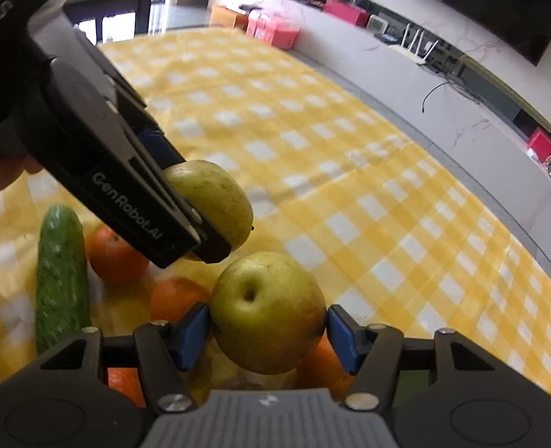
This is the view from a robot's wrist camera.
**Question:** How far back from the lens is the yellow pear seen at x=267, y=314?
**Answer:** roughly 0.121 m

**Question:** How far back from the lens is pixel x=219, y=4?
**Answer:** roughly 2.060 m

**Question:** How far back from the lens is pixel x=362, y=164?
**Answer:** roughly 0.388 m

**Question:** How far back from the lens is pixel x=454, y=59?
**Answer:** roughly 1.414 m

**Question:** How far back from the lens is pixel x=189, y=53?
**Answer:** roughly 0.482 m

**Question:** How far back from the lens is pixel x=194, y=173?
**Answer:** roughly 0.175 m

